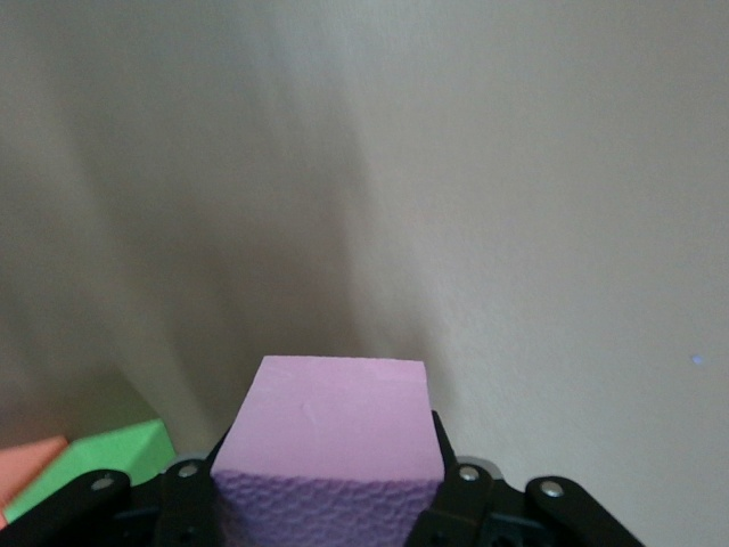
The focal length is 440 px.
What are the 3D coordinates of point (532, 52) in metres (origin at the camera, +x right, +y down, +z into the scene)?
(0.089, -0.122, 0.238)

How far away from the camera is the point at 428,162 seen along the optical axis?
0.818 feet

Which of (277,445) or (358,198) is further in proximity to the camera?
(358,198)

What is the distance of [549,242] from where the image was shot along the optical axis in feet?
0.865

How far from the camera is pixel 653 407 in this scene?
0.965 ft

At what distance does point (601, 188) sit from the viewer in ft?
0.844

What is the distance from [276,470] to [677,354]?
285 millimetres

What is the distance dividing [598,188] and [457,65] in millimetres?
109

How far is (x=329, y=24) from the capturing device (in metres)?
0.230

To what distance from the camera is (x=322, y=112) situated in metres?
0.241

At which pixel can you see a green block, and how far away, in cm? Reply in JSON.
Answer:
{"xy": [101, 456], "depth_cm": 25.6}

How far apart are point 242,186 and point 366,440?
0.174 meters

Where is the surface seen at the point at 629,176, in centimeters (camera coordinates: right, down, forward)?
(15.3, -6.0, 25.6)

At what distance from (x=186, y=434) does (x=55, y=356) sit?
0.093 m

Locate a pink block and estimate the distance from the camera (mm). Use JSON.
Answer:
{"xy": [329, 417], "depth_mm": 132}

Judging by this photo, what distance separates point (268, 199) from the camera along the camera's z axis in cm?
25.1

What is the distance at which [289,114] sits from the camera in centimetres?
24.0

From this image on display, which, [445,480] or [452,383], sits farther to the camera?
[452,383]

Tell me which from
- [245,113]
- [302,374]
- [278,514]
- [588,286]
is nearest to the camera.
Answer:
[278,514]
